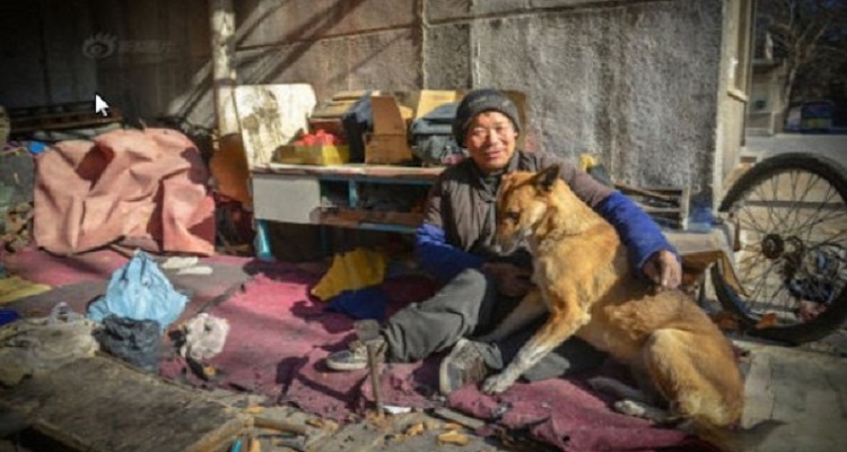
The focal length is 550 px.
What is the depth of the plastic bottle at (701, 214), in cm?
437.9
